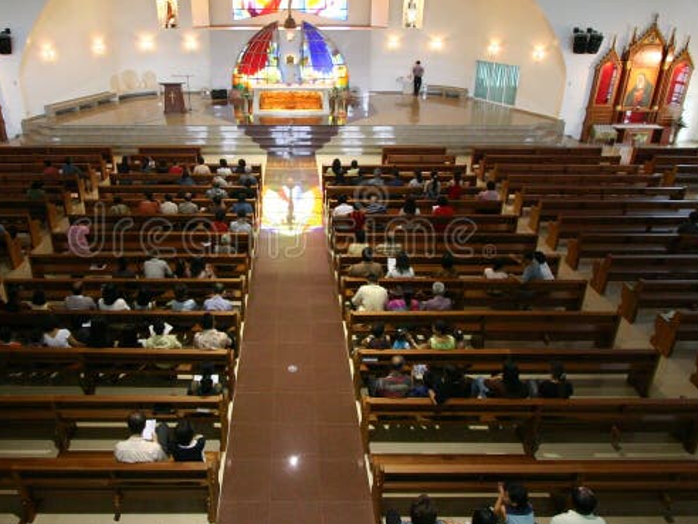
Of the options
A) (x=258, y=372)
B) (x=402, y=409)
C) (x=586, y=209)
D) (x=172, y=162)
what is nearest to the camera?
(x=402, y=409)

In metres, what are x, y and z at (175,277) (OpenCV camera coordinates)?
(-2.18, 0.19, 6.70)

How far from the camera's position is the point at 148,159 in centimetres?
1105

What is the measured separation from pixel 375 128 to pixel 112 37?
977cm

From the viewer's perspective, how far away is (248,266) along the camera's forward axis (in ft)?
24.9

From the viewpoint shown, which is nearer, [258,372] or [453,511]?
[453,511]

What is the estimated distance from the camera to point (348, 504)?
14.9ft

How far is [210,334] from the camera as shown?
542cm

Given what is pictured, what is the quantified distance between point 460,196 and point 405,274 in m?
3.36

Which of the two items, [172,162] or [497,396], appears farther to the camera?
[172,162]

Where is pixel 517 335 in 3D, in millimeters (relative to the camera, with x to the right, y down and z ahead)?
(1827, 794, 6488)

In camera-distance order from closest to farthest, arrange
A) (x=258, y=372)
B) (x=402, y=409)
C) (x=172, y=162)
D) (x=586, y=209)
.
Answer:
1. (x=402, y=409)
2. (x=258, y=372)
3. (x=586, y=209)
4. (x=172, y=162)

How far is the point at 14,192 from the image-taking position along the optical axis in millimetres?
9361

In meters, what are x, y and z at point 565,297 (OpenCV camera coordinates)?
(2.57, 0.40, 7.10)

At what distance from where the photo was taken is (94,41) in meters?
16.4

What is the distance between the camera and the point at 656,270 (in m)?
7.93

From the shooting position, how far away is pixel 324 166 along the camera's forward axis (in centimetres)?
1106

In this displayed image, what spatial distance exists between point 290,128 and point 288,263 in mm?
6918

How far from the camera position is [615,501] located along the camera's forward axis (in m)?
4.84

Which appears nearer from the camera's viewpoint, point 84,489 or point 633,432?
point 84,489

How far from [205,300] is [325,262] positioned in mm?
2299

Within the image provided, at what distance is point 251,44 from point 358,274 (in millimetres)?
12405

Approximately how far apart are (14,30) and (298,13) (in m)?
8.75
